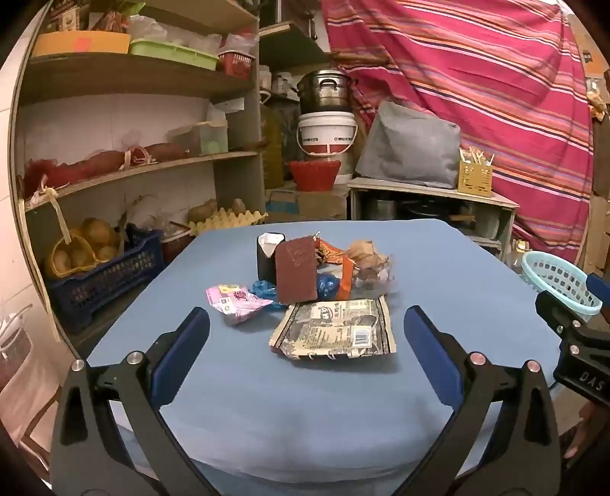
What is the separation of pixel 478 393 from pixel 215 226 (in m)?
0.886

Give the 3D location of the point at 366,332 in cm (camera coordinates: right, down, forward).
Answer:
(6.5, 9.4, 22.9)

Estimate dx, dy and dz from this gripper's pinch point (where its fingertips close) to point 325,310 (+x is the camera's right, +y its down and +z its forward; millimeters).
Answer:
(25, 47, 144)

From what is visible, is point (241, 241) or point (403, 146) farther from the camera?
point (403, 146)

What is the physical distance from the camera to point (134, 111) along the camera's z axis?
55.9 cm

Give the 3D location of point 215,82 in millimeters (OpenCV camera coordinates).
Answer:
(-325, -584, 665)

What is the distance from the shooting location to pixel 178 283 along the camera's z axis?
15.43 inches

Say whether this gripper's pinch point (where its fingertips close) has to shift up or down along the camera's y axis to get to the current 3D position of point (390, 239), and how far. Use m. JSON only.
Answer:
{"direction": "up", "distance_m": 0.042}

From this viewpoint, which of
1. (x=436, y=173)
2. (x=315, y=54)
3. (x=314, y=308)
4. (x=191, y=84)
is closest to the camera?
(x=314, y=308)

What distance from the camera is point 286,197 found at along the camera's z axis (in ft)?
3.165

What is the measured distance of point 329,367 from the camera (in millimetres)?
221

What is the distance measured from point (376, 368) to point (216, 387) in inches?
6.55

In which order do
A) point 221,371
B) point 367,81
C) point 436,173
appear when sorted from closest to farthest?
point 221,371
point 436,173
point 367,81

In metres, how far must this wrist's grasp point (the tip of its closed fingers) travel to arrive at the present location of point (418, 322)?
0.063

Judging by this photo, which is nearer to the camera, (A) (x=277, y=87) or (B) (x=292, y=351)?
(B) (x=292, y=351)

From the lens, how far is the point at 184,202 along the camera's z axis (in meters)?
0.888

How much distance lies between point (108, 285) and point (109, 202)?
33.2 cm

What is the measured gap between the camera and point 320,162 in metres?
0.934

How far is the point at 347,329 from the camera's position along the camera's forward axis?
0.236m

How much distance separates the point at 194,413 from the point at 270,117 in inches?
45.10

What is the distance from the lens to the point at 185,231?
0.652m

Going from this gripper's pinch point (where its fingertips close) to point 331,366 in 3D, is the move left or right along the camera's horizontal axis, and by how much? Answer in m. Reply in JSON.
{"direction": "right", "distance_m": 0.028}

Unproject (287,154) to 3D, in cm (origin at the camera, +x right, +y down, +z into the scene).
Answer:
(-9.7, -48.4, 122.5)

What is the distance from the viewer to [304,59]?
3.494 ft

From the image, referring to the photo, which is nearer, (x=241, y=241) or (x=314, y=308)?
(x=314, y=308)

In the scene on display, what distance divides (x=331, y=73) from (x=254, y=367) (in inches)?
47.62

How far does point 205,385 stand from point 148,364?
177 millimetres
